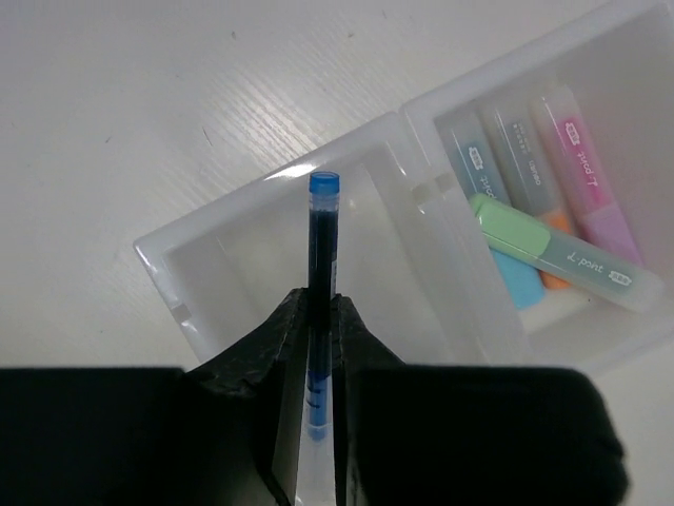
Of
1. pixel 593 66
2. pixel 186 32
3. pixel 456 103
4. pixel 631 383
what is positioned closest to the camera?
pixel 456 103

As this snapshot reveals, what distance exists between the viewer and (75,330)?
0.248m

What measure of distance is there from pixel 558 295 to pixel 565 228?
0.152 ft

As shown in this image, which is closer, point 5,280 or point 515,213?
point 515,213

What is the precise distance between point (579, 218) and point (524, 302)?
0.057m

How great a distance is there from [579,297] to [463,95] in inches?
6.38

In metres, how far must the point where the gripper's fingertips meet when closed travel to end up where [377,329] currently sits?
0.112

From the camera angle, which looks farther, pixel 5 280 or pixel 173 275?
pixel 5 280

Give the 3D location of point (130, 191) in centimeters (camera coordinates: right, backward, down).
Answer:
(-11.9, -23.6, -3.8)

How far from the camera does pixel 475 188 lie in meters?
0.225

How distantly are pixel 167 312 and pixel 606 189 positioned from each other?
0.862ft

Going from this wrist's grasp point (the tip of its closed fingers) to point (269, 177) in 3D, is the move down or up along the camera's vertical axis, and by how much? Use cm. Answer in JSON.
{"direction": "up", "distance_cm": 4.8}

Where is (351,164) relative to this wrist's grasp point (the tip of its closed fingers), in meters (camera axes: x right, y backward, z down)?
(0.012, -0.020, -0.054)

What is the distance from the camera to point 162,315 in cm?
24.8

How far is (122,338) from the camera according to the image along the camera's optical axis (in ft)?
0.819

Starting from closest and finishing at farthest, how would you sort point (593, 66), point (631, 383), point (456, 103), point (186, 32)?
point (456, 103) → point (593, 66) → point (186, 32) → point (631, 383)

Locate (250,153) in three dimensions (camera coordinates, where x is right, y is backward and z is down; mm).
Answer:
(-49, -234, -59)

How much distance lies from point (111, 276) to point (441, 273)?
19.1 cm

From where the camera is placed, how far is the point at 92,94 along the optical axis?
0.227 m

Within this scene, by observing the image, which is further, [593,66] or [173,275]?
[593,66]

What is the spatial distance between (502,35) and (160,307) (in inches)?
9.92

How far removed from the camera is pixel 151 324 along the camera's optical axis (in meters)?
0.249

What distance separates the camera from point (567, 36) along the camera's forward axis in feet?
0.521

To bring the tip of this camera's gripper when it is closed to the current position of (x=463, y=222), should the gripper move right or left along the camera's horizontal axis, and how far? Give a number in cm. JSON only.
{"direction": "right", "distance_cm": 5.8}

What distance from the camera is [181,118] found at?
0.230 metres

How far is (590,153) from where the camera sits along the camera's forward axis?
0.742 feet

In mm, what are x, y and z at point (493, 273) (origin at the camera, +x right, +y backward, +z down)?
(65, -171, 7)
